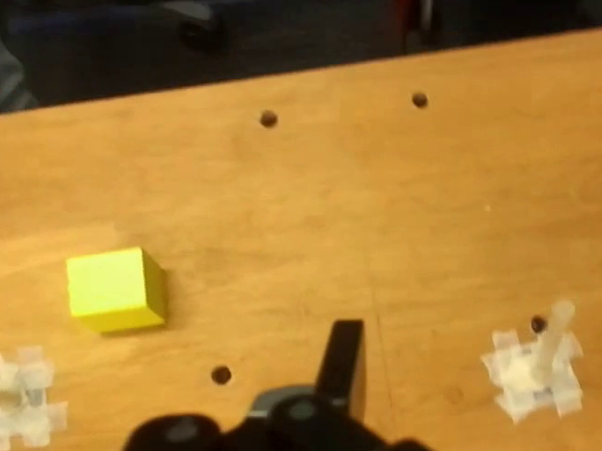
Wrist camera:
How far off is the spot at x=227, y=439 from whoever took this picture in cm?
Answer:
Looking through the camera, the spot at x=227, y=439 is about 11.5 cm away.
Camera-to-spot at x=284, y=242 range in cm?
Answer:
The depth of the spot at x=284, y=242 is 35.0 cm.
Which is the closer of the two, the spot at x=283, y=24 or the spot at x=83, y=336?
Answer:
Looking at the spot at x=283, y=24 and the spot at x=83, y=336, the camera sits closer to the spot at x=83, y=336.
Distance of the spot at x=164, y=280 from the lens in cm?
Answer:
The camera sees the spot at x=164, y=280 at a depth of 35.1 cm.
From this vantage point, how far off is the spot at x=518, y=188 in cm?
Answer:
The spot at x=518, y=188 is at a depth of 34.0 cm.
If I'm looking through this camera, how far away is the spot at x=438, y=214 in cm?
Answer:
The distance between the lens and the spot at x=438, y=214 is 34.2 cm.
